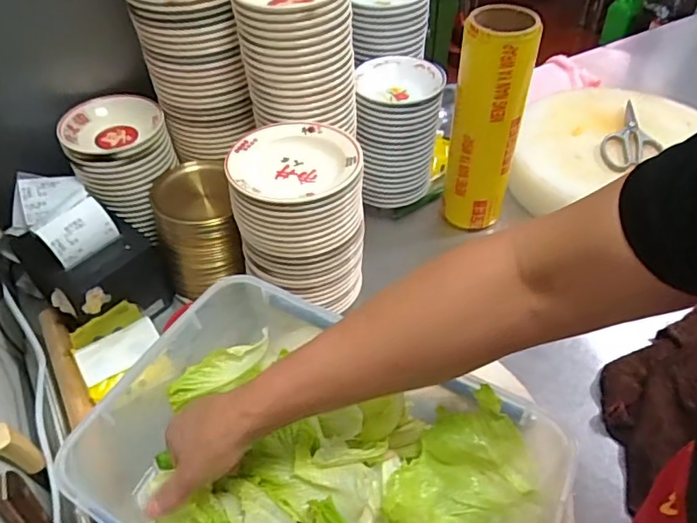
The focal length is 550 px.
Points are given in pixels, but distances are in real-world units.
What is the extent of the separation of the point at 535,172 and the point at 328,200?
0.398m

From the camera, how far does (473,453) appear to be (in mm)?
453

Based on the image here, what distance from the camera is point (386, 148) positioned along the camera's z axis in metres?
0.788

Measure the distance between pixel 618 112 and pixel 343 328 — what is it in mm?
737

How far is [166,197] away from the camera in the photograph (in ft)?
2.235

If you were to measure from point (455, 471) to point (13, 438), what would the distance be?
40.8cm

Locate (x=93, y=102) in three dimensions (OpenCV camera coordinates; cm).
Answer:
(-33.2, -20.7, 71.2)

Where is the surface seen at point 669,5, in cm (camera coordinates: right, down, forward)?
(116.2, -92.9, 198.0)

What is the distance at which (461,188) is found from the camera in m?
0.777

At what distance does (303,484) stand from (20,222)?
1.687 feet

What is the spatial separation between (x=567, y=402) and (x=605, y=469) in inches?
3.12

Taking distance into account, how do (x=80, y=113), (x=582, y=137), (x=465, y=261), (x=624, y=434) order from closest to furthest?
(x=465, y=261) → (x=624, y=434) → (x=80, y=113) → (x=582, y=137)

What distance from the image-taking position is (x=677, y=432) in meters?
0.588

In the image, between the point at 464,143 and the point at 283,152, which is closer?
the point at 283,152

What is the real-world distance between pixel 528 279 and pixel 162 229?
0.494 m

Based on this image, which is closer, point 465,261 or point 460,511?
point 465,261

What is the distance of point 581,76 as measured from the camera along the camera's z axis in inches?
41.95

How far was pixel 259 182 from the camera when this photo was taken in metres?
0.593

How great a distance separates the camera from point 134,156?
0.682m

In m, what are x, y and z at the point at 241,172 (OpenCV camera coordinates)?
(-0.117, -0.097, 0.595)

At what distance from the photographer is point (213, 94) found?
2.242 feet

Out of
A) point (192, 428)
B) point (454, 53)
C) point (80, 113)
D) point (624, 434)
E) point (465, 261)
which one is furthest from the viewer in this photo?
point (454, 53)
